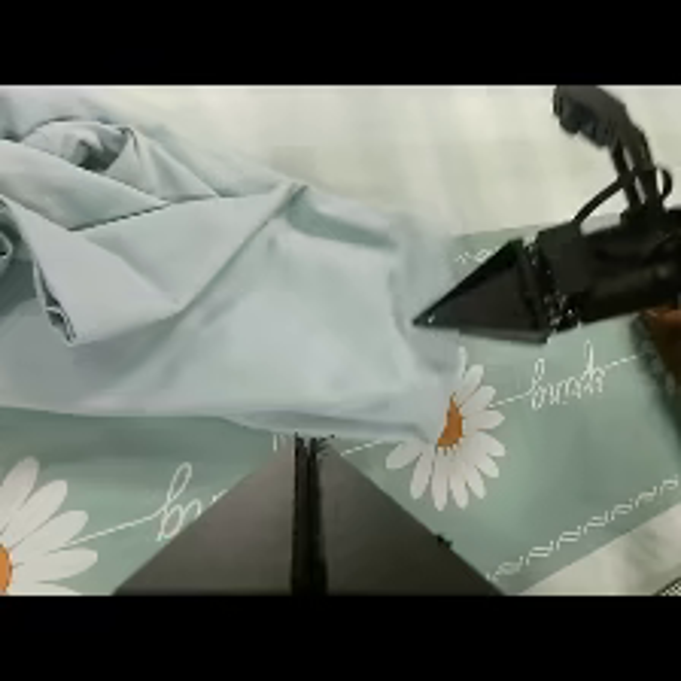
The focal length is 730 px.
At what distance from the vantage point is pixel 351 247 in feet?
1.675

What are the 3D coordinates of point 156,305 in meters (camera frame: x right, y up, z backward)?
(-0.092, 0.027, -0.417)

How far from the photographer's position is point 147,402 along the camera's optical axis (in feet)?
1.336

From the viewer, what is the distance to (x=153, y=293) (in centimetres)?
42.1

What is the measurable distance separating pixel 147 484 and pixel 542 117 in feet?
1.600

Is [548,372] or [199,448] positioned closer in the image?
[199,448]

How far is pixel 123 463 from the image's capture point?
0.392 metres

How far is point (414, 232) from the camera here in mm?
546

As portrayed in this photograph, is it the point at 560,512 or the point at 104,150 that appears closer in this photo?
the point at 104,150

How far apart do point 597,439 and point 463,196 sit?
0.227 m

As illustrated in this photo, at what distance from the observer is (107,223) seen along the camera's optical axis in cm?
42.0

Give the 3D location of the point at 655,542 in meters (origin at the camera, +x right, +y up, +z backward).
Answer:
(0.281, -0.159, -0.608)

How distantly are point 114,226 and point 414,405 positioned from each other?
0.759ft

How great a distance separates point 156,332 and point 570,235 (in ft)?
0.798

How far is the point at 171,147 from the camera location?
454 millimetres

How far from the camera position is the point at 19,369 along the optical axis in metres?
0.377

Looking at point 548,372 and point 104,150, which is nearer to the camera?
point 104,150

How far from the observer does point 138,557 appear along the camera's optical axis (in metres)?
0.384

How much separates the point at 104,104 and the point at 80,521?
24.3 cm

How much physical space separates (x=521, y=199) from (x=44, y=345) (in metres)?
0.413

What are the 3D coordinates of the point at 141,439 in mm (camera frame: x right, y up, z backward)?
(-96, -48, -401)
